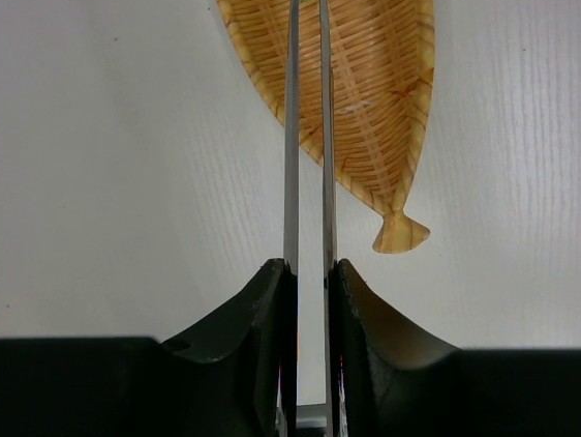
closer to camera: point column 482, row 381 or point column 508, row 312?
point column 482, row 381
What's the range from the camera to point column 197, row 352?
6.9 cm
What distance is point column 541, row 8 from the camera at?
22.0 cm
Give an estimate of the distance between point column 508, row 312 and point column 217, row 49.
26.8 cm
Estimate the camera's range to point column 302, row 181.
27.4 cm
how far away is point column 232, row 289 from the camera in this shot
31.3 cm
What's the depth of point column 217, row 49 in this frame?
25.6 cm
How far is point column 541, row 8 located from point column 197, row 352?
26.0 cm
